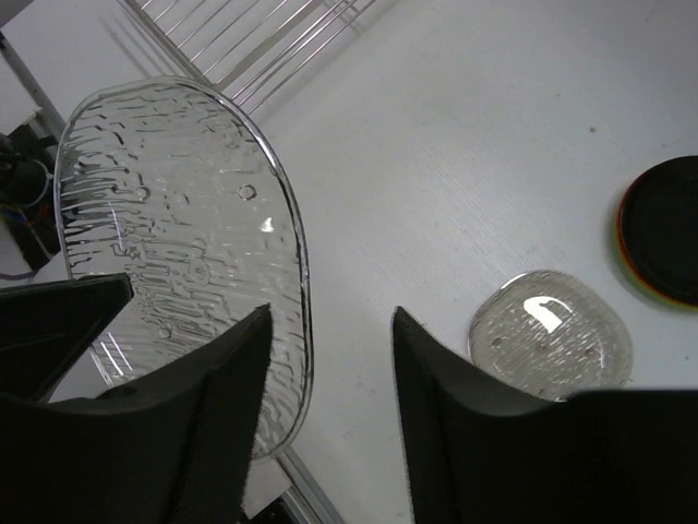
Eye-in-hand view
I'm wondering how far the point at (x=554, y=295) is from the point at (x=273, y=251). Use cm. 37
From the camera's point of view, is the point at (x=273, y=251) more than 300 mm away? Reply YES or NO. NO
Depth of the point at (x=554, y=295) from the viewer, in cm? 44
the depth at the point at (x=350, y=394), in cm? 46
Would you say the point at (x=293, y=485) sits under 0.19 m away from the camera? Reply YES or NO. NO
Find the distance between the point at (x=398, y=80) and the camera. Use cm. 52
